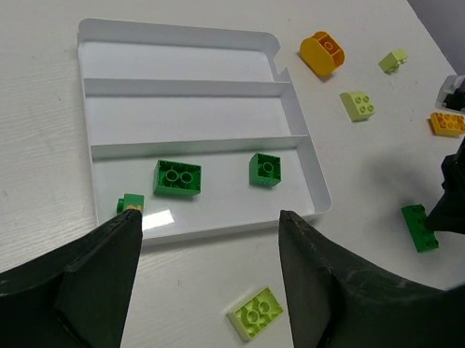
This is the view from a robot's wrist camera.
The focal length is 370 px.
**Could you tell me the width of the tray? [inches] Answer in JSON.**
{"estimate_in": 10.5}

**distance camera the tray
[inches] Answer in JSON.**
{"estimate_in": 17.9}

